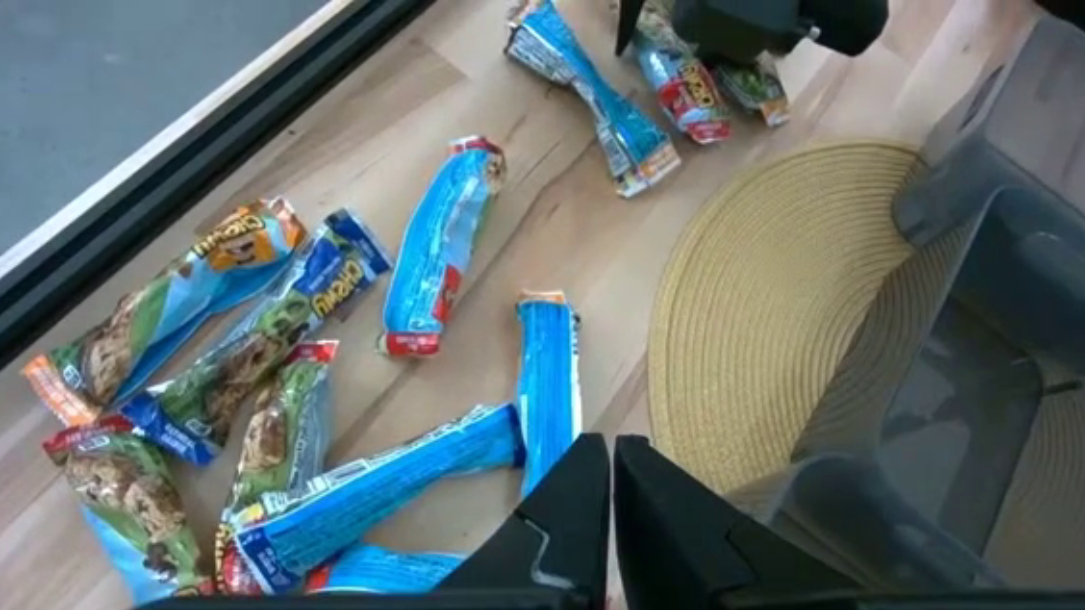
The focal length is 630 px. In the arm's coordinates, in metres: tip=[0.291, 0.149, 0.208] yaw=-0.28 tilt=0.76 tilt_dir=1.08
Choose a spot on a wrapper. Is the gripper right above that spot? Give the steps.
Wrapper: pixel (89, 374)
Going straight down, the gripper lands at: (491, 553)
Offset right in the image ≈ -0.176 m
Offset up in the image ≈ 0.065 m
Image right, in the arm's axes = (cos(yaw), sin(yaw)) = (cos(-0.28), sin(-0.28)) = (0.961, -0.276)
Image up, in the arm's axes = (-sin(yaw), cos(yaw)) = (0.276, 0.961)
Move = offset right * image right + offset up * image up = -0.176 * (0.961, -0.276) + 0.065 * (0.276, 0.961) = (-0.151, 0.111) m
New position = tip + move = (0.291, 0.149) + (-0.151, 0.111) = (0.140, 0.260) m
Length of the move = sqrt((-0.151)^2 + 0.111^2) = 0.187 m
Lined up (within 0.02 m)? 0.187 >= 0.02, so no
